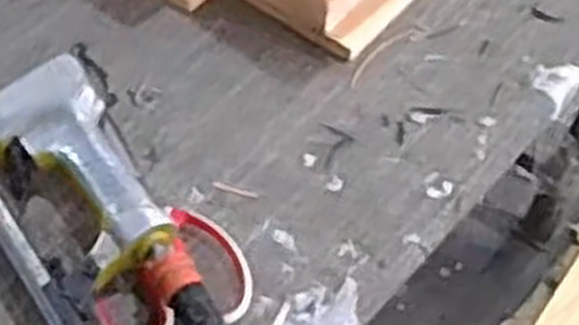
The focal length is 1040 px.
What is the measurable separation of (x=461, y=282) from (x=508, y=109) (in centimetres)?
54.9

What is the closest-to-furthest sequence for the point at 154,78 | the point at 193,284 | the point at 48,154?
the point at 193,284 < the point at 48,154 < the point at 154,78

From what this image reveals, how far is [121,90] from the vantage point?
0.778 metres

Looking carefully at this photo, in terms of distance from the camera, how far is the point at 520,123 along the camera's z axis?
77.8 centimetres

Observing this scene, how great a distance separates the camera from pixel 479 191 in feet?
2.481

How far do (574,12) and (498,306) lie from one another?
0.512 m

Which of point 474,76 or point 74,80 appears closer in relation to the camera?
point 74,80

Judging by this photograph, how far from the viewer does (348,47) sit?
0.805 metres

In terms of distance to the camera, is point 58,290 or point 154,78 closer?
point 58,290

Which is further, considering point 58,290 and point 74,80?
point 74,80

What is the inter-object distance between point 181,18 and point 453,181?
0.252 m

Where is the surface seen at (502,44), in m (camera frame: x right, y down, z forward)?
(0.164, -0.091, 0.821)

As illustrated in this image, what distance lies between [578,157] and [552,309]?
18.8cm

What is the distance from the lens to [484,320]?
4.119 feet

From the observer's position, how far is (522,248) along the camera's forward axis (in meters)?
1.341

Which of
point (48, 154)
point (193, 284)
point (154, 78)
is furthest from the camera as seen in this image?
point (154, 78)

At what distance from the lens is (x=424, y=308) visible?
4.165 feet

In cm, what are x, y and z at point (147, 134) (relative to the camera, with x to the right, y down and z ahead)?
(-10.3, -2.0, 75.5)

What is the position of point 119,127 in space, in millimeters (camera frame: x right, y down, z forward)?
(-124, -25, 754)

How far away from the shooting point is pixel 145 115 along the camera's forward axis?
765 mm

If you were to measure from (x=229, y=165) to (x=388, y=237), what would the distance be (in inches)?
4.87

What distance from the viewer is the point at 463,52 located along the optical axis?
2.674 feet

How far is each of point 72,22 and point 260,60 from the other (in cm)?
15.3
